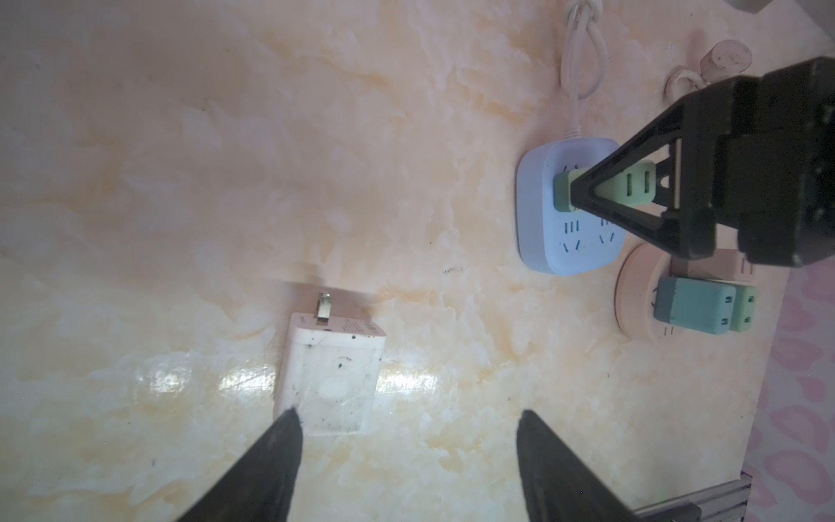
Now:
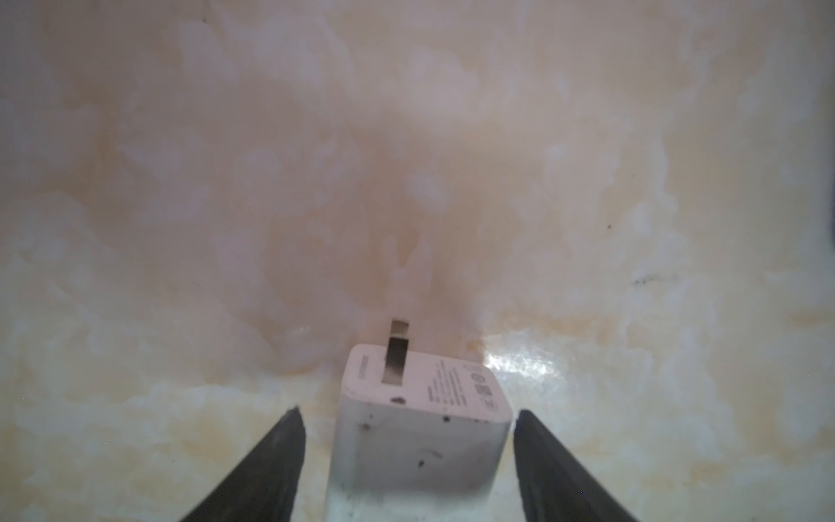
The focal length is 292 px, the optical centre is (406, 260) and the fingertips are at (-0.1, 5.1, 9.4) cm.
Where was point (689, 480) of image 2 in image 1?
[478, 380]
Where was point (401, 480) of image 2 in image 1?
[329, 376]
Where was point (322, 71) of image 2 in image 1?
[278, 150]
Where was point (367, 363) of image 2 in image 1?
[304, 319]
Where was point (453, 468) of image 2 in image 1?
[357, 366]
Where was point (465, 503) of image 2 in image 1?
[364, 388]
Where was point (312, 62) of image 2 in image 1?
[272, 144]
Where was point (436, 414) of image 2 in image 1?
[348, 335]
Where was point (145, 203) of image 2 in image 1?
[138, 217]
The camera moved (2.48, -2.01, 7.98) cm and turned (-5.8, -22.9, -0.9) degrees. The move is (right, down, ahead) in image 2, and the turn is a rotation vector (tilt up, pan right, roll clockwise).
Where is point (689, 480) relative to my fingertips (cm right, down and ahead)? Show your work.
Match in image 1: (478, 380)
Lens distortion: small
Corrected for the turn = (478, 380) rotated by (5.8, 22.9, 0.9) degrees = (615, 369)
Shift in y = 369 - 480 = -111 px
Pixels from centre = 369 - 260 = 109 px
Depth = (focal length * move down - pixels from centre * move ahead) / shift = (292 * (-2.01) - 109 * 7.98) / (-111) = (-586.92 - 869.82) / (-111) = -1456.74 / (-111) = 13.1 cm
Right of the camera ≈ 12.8 cm
Down from the camera ≈ 9.2 cm
From the fingertips = (right, down, depth) - fingertips = (12.8, 9.2, 13.1) - (-0.1, 5.1, 9.4) = (12.9, 4.1, 3.7) cm
Between the fingers? no
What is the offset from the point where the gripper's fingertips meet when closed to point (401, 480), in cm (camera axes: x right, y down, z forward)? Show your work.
Match in image 1: (329, 376)
Lens distortion: small
Corrected for the turn = (329, 376) rotated by (5.8, 22.9, 0.9) degrees = (447, 340)
Shift in y = 340 - 480 = -140 px
Pixels from centre = 340 - 260 = 80 px
Depth = (focal length * move down - pixels from centre * move ahead) / shift = (292 * (-2.01) - 80 * 7.98) / (-140) = (-586.92 - 638.4) / (-140) = -1225.32 / (-140) = 8.8 cm
Right of the camera ≈ -0.1 cm
Down from the camera ≈ 6.2 cm
From the fingertips = (right, down, depth) - fingertips = (-0.1, 6.2, 8.8) - (-0.1, 5.1, 9.4) = (0.0, 1.1, -0.6) cm
Between the fingers? yes
